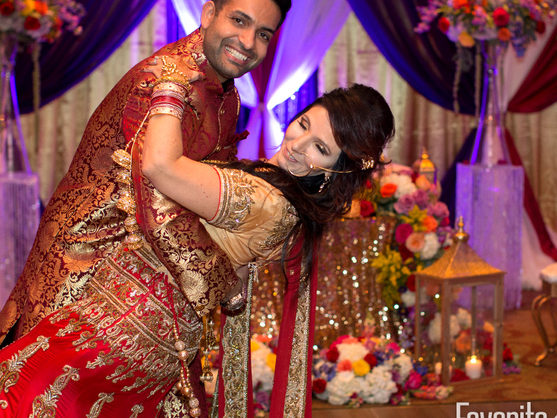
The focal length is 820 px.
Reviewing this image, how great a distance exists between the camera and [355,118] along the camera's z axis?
2.19m

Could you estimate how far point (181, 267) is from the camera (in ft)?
6.34

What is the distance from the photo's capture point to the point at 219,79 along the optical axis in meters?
2.17

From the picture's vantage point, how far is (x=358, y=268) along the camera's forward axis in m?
4.44

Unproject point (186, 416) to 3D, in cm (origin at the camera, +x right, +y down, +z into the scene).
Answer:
(-27, 61, 241)

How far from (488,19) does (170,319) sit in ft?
13.5

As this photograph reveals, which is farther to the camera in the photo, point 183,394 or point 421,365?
point 421,365

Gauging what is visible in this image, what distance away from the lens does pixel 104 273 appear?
204cm

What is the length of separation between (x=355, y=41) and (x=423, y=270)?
10.1 ft

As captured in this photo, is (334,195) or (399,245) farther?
(399,245)

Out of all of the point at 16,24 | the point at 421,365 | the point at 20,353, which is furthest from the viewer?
the point at 16,24

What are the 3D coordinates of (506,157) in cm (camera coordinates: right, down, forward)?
(163, -37, 586)

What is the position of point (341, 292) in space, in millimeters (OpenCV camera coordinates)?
(343, 450, 4440)

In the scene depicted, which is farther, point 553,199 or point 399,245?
point 553,199

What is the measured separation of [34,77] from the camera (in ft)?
19.5

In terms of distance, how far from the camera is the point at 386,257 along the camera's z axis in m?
4.47

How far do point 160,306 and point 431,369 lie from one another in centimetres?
262

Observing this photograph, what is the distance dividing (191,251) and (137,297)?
0.65 ft

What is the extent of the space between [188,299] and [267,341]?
232 cm

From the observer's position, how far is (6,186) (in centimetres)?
520

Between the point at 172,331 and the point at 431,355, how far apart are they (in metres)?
2.59

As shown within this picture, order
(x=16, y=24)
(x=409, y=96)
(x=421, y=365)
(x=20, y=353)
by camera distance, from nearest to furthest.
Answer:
(x=20, y=353)
(x=421, y=365)
(x=16, y=24)
(x=409, y=96)

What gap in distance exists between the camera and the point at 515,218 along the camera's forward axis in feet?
18.9
